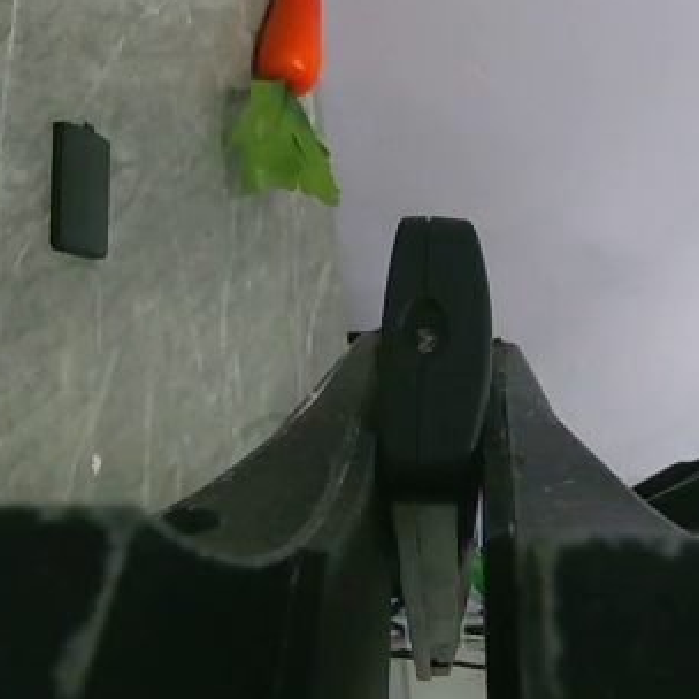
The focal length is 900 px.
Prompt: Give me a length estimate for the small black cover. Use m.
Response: 0.058 m

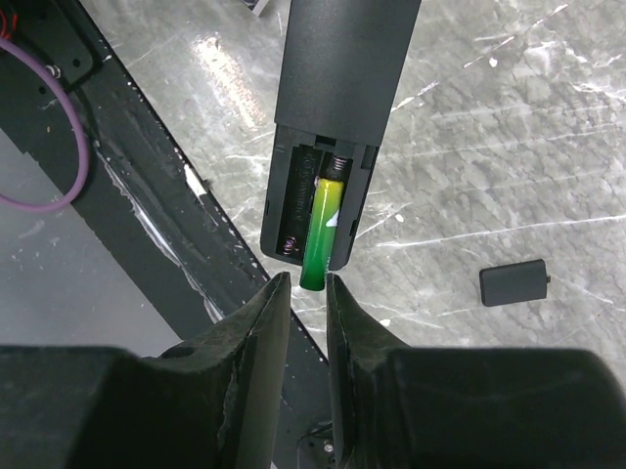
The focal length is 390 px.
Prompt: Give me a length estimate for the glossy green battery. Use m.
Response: 0.043 m

